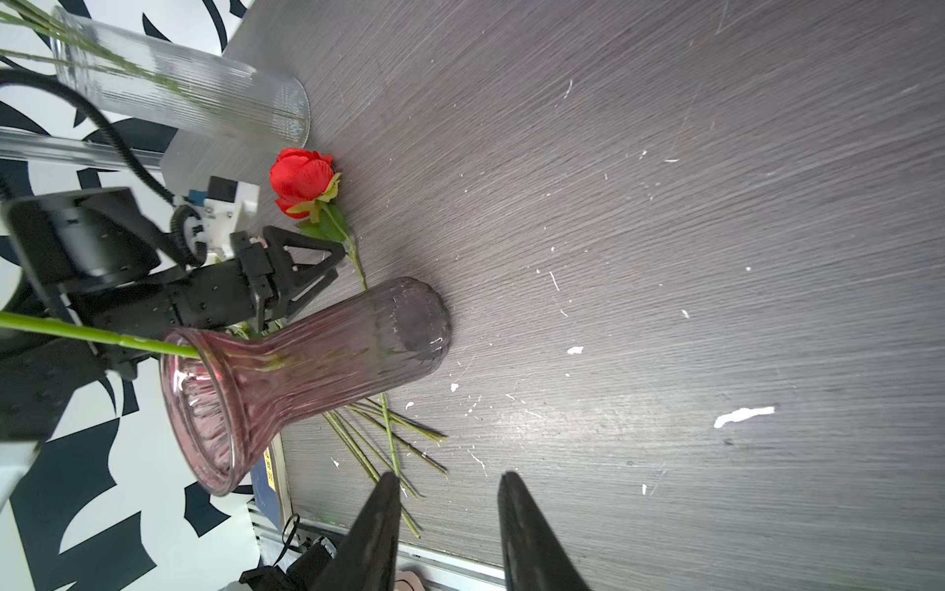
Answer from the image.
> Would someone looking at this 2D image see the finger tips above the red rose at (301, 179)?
No.
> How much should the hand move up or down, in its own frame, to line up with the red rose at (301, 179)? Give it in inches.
Move the gripper 1.3 inches up.
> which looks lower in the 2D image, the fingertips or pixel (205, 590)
In the 2D image, pixel (205, 590) appears lower than the fingertips.
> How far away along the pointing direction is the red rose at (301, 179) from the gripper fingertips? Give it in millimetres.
336 millimetres more.
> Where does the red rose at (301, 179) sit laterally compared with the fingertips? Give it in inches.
Should be 6.5 inches left.
